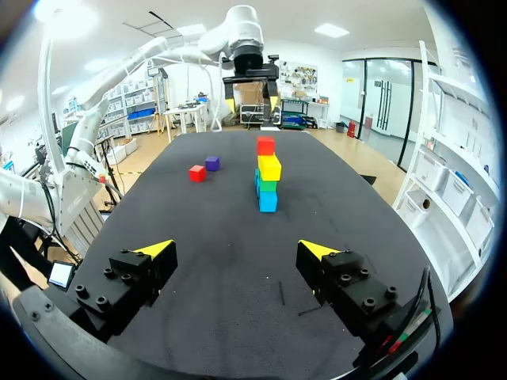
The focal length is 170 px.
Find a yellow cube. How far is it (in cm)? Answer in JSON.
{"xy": [270, 166], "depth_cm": 28.3}
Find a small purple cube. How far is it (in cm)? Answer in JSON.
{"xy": [211, 161], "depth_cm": 44.1}
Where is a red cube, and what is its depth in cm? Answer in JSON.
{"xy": [196, 172], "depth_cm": 39.3}
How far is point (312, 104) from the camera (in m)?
4.139
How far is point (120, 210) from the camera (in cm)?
30.1
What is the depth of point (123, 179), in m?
1.960
